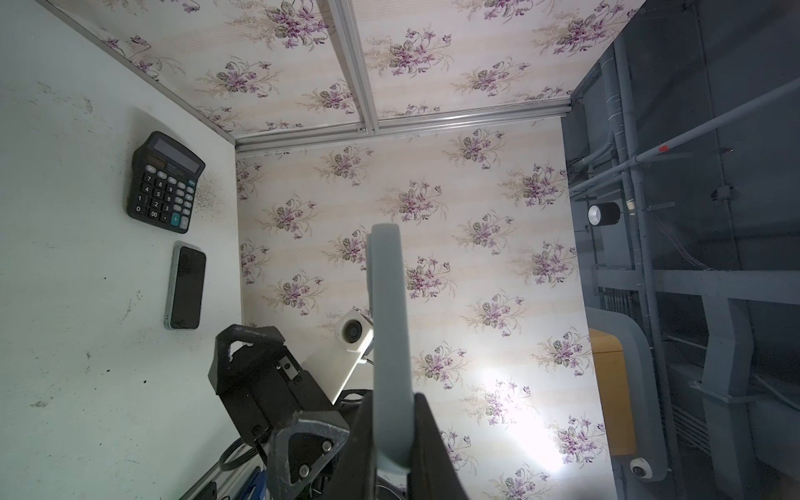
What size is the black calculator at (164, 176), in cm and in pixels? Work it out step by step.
True span ≈ 14.9 cm
Edges: (152, 224), (174, 139)
Span in the image = √((174 - 152)² + (224 - 139)²) = 88 px
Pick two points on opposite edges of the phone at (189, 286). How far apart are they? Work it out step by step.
True span ≈ 6.1 cm
Edges: (169, 284), (202, 288)
Span in the image = √((202 - 169)² + (288 - 284)²) = 33 px
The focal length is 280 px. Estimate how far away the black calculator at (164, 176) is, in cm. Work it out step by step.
Depth = focal length × true span / span in the image = 280 × 14.9 / 88 = 47.4 cm
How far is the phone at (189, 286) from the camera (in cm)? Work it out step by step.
Depth = focal length × true span / span in the image = 280 × 6.1 / 33 = 51.8 cm
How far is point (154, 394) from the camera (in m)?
0.472
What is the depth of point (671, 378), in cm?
203.4
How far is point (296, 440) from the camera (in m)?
0.219
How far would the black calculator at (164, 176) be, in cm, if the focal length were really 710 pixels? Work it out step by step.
Depth = focal length × true span / span in the image = 710 × 14.9 / 88 = 120.2 cm
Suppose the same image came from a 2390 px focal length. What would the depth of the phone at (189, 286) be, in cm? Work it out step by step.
Depth = focal length × true span / span in the image = 2390 × 6.1 / 33 = 441.8 cm
